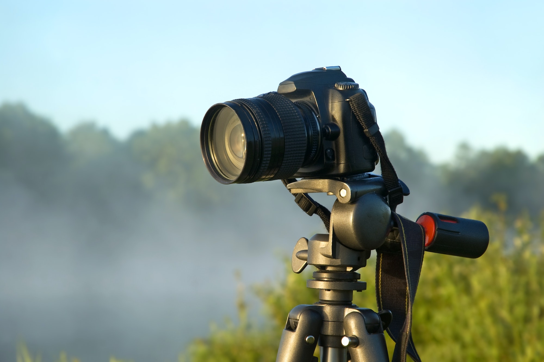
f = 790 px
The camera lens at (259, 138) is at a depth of 73.7 cm.
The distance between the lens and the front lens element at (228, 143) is 78.7 cm.
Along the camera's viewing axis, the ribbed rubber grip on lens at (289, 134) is 75.3 cm out.
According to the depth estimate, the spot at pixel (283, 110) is 76.4 cm from the camera.
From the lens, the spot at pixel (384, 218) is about 76.9 cm away.
